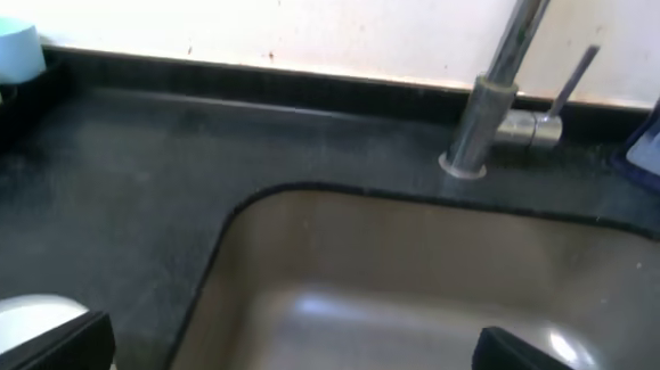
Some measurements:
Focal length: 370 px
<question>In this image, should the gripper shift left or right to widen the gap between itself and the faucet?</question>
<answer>left</answer>
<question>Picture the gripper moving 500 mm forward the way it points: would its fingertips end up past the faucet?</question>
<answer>yes</answer>
